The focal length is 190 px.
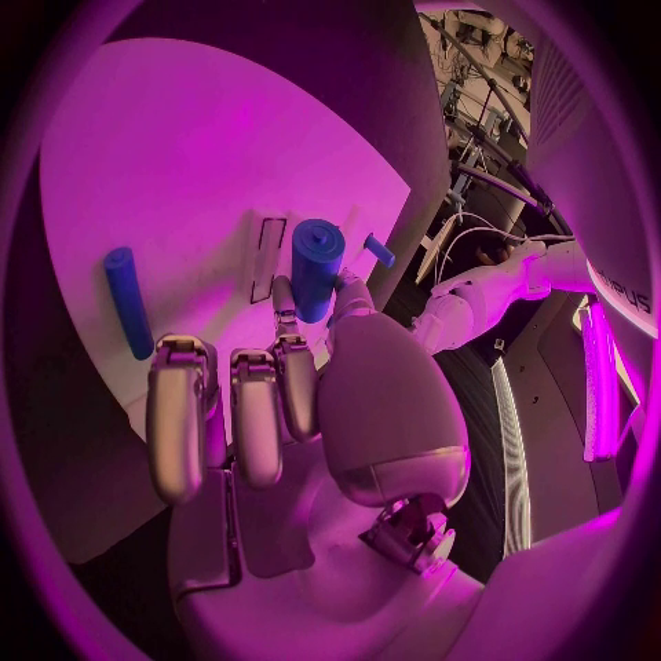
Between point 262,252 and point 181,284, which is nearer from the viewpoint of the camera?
point 181,284

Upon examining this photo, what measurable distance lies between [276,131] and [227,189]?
3.9cm

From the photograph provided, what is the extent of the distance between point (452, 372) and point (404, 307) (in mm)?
738

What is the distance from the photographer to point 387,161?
0.177 meters

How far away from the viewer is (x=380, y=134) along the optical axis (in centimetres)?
14.1

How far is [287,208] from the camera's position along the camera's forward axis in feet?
0.402

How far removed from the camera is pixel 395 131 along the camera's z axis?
15.2cm

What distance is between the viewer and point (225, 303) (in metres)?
0.128

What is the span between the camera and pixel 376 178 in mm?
180

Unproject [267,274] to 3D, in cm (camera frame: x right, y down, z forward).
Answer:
(-4.2, -3.2, 13.1)

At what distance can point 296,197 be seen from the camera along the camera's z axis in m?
0.123

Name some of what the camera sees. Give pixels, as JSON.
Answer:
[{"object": "loose bar", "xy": [127, 299]}]

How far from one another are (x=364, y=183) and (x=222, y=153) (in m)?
0.147

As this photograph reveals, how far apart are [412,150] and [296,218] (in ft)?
0.713

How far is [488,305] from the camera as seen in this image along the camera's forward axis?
1.008 ft

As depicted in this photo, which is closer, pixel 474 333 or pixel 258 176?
pixel 258 176

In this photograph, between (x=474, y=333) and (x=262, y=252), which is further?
(x=474, y=333)

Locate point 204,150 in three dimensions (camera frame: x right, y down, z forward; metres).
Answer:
(-0.058, -0.068, 0.062)
